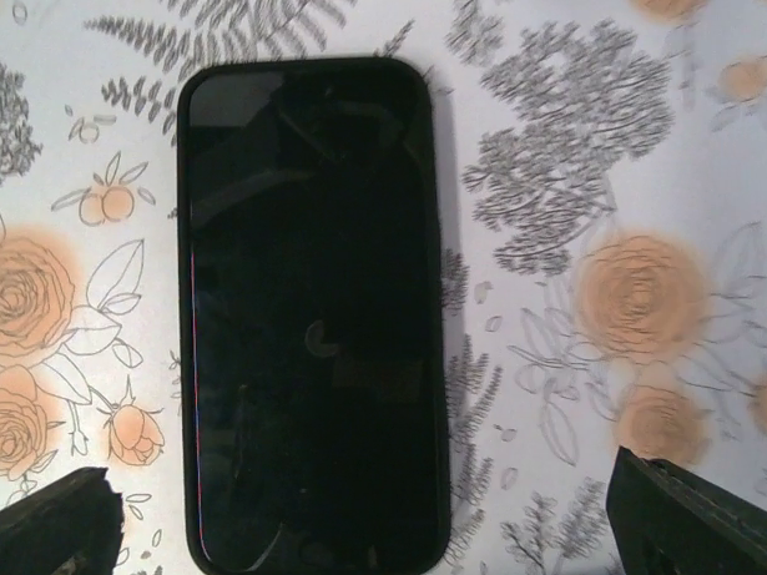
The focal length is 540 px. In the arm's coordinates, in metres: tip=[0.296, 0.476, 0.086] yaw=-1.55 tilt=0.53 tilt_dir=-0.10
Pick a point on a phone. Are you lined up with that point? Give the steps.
Phone: at (317, 324)
Spot straight below the gripper: (363, 439)
Error right in the picture ~ -0.013 m
Error up in the picture ~ 0.033 m
Picture right, in the arm's axes = (cos(yaw), sin(yaw)) = (cos(-1.55), sin(-1.55)) = (0.021, -1.000)
Picture up, in the arm's axes = (-sin(yaw), cos(yaw)) = (1.000, 0.021)
Move = error right * picture right + error up * picture up = -0.013 * (0.021, -1.000) + 0.033 * (1.000, 0.021) = (0.033, 0.014) m
New position = tip + move = (0.296, 0.476) + (0.033, 0.014) = (0.329, 0.490) m
Length of the move = sqrt(0.033**2 + 0.014**2) = 0.036 m
Lined up (within 0.02 m)? 0.036 >= 0.02, so no
